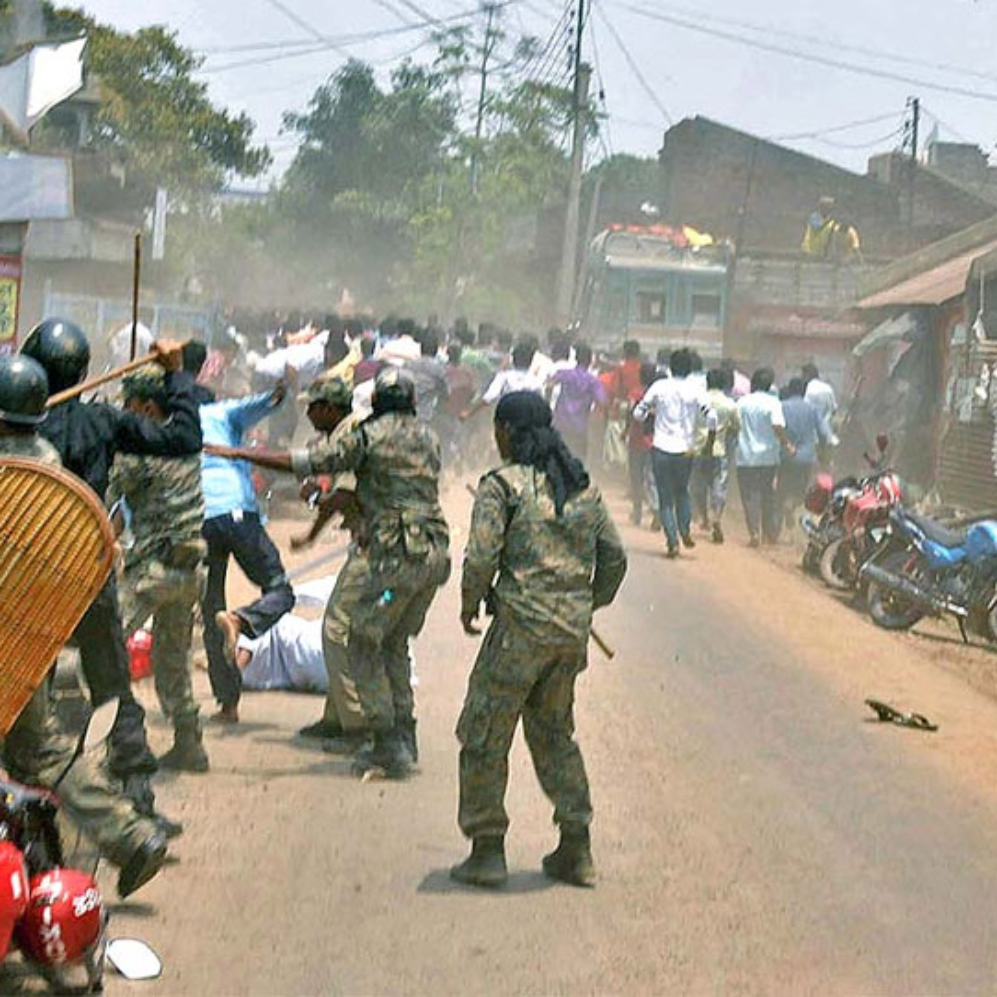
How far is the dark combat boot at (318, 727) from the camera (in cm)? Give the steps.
Opposite edges: (297, 733), (344, 733)
True span: about 20.9 cm
Span in pixels = 344 - 297 = 47 px
Focal length: about 2010 px
Depth = focal length * true span / span in pixels = 2010 * 20.9 / 47 = 893.8 cm
